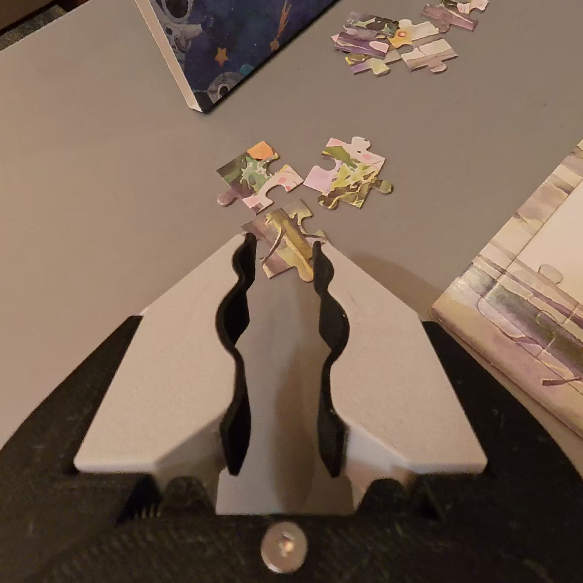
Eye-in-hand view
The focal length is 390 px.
Point column 90, row 63 is at a depth of 23.3 cm.
Compared with point column 370, row 399, point column 213, row 83 is farther from the lens by 13.3 cm.
Point column 67, row 38 is at a depth of 24.2 cm.
The distance of point column 246, row 97 from point column 67, row 38 is about 12.7 cm.
The distance between the lens and point column 516, row 31 is 23.6 cm.
The distance from the camera to point column 246, row 97 is 22.1 cm.
Relative to the camera, point column 321, row 148 sits at a depth of 20.7 cm.
